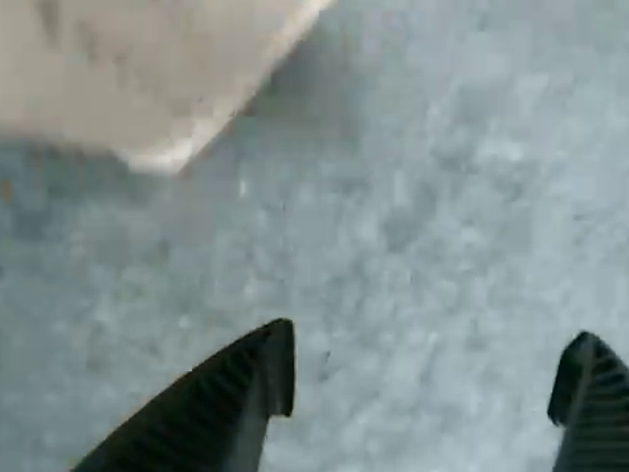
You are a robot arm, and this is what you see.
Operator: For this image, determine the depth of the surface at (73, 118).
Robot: roughly 205 mm
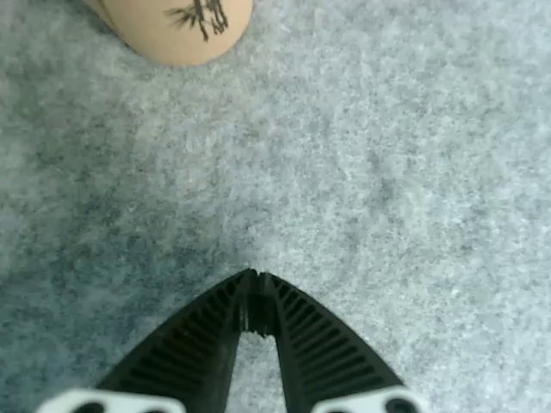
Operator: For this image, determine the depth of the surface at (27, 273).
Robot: roughly 127 mm
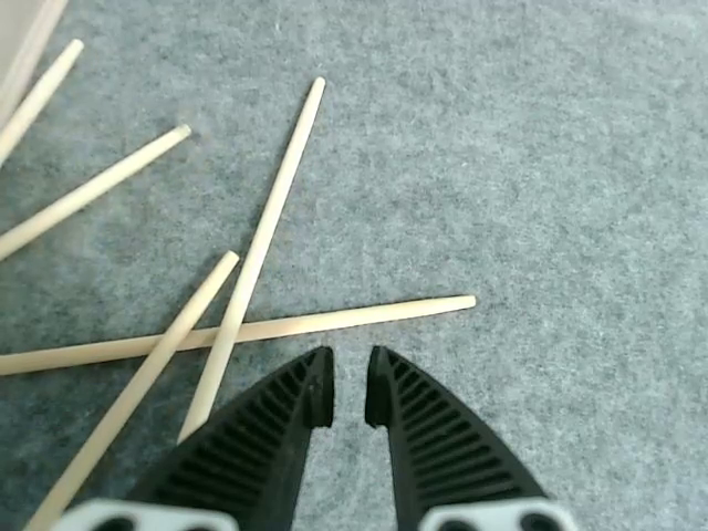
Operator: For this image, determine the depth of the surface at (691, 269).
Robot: roughly 215 mm
